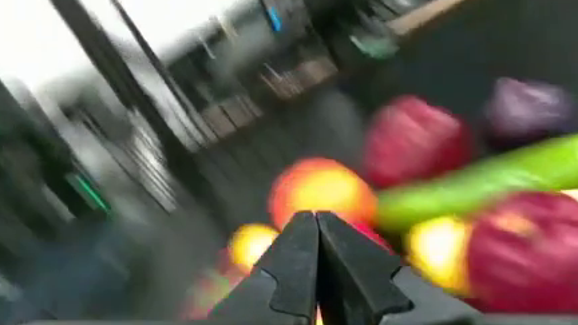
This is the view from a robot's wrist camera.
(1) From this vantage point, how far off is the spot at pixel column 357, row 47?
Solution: approximately 72.0 centimetres
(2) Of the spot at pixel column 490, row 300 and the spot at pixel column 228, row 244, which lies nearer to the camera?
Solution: the spot at pixel column 490, row 300
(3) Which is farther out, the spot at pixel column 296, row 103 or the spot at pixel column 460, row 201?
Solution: the spot at pixel column 296, row 103
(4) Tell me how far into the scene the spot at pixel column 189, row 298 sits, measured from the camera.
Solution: approximately 42.3 centimetres
